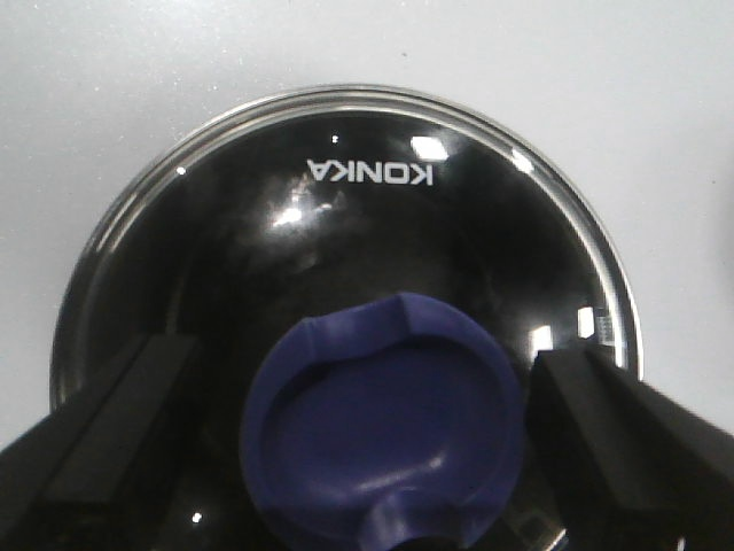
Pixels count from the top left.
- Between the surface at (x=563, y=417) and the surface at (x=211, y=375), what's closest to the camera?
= surface at (x=563, y=417)
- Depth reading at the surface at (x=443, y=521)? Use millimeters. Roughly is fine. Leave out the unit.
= 119
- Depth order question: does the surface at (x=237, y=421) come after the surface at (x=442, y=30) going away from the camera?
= No.
